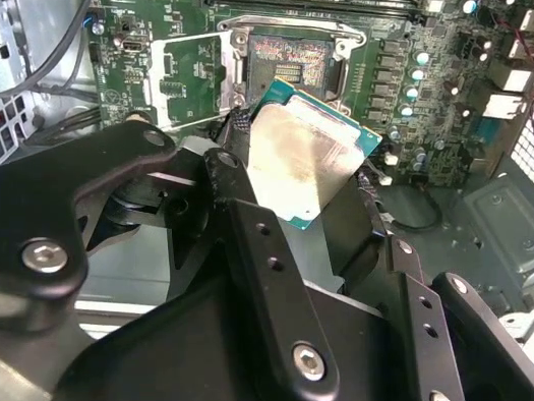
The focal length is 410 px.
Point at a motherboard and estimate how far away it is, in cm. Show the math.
Pixel: (386, 31)
Endpoints: (94, 65), (528, 65)
Apparent size = 528 - 94 = 434 px
Physical size: about 30.1 cm
Distance = focal length * physical size / apparent size = 410 * 30.1 / 434 = 28.4 cm
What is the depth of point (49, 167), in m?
0.077
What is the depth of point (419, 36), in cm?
27.6
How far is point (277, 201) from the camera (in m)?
0.157
